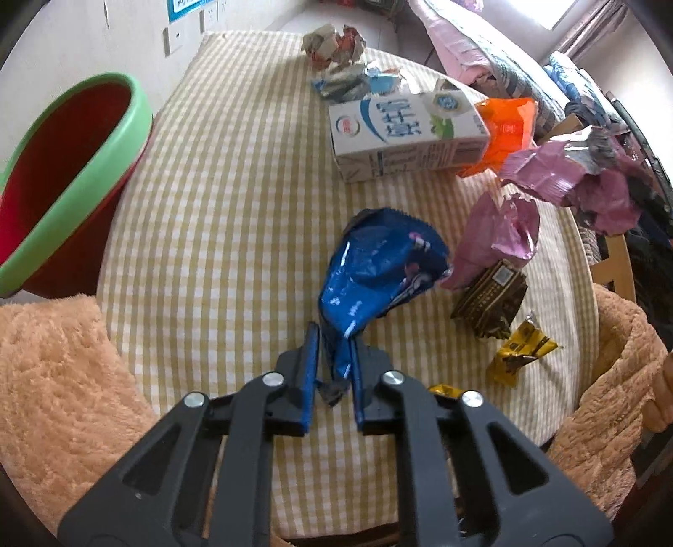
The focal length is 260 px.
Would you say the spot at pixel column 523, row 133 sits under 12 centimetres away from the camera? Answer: no
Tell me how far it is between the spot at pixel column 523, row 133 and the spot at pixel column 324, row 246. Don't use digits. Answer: twenty-two centimetres
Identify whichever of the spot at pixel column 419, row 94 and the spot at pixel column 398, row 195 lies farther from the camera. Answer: the spot at pixel column 398, row 195
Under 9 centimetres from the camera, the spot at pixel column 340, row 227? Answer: no
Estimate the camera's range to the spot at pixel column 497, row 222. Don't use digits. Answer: sixteen centimetres
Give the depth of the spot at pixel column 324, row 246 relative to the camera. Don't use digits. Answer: seventeen centimetres
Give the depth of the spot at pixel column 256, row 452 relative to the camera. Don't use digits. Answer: five centimetres
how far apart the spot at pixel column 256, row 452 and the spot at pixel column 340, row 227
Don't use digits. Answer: fifteen centimetres
